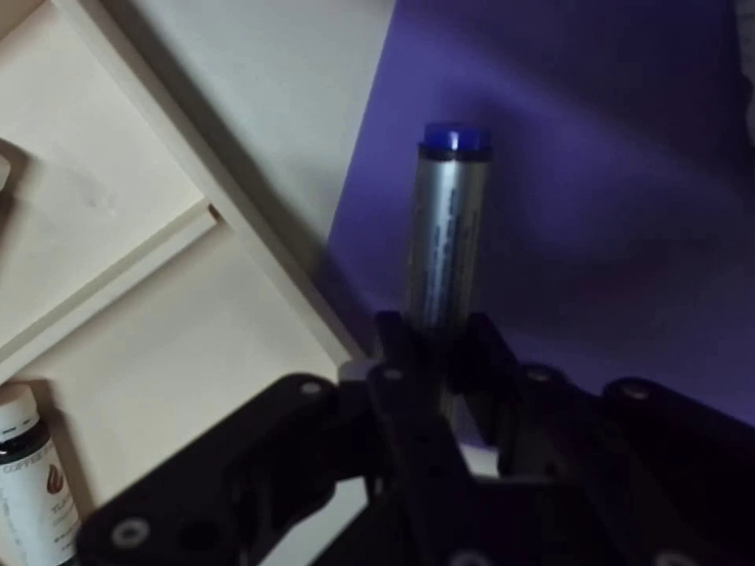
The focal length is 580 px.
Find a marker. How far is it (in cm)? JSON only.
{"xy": [445, 227], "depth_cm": 15.2}
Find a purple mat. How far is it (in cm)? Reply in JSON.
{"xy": [580, 267], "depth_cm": 22.2}
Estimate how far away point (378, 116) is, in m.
0.202
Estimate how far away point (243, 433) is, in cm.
10.4
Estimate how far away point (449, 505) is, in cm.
7.9
